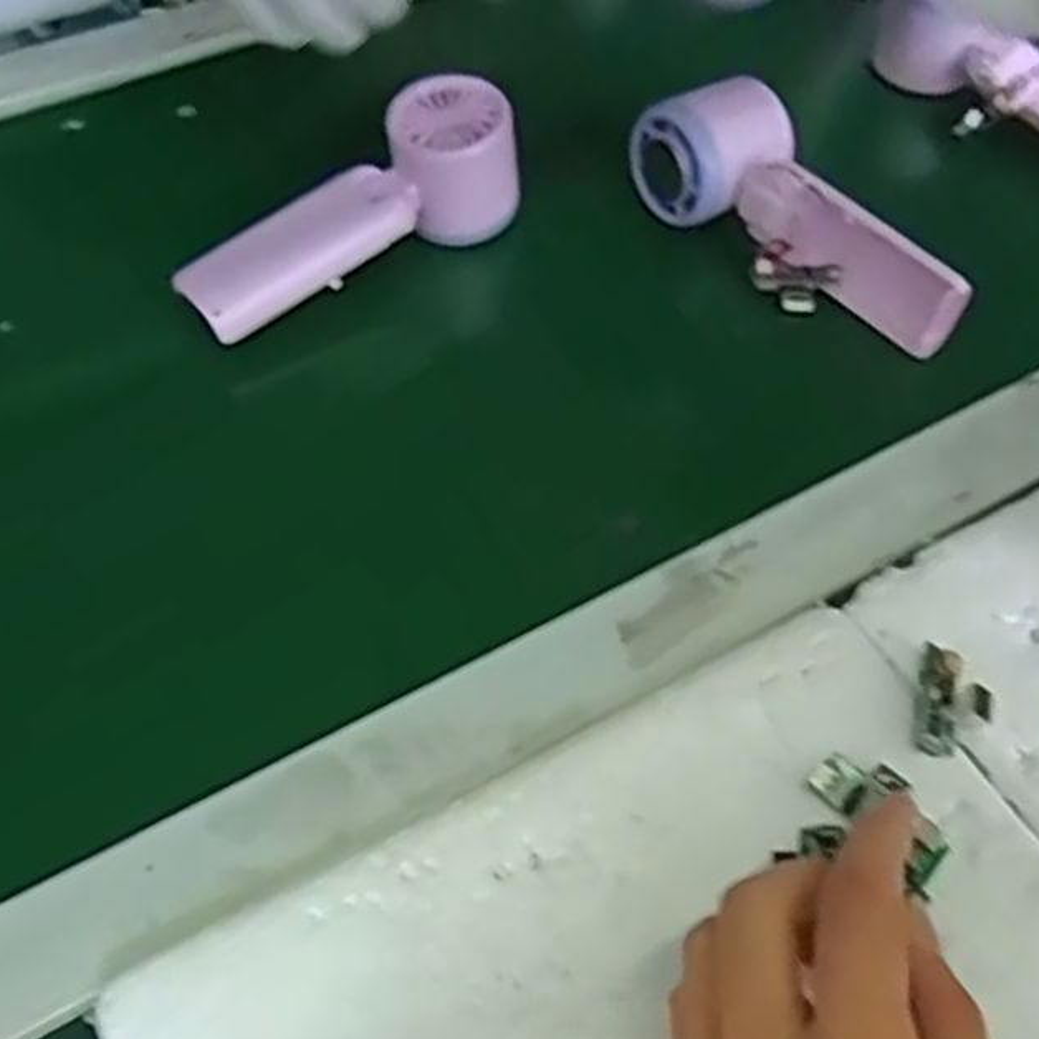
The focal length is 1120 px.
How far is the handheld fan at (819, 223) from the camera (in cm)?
50.5
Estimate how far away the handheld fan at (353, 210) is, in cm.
49.7
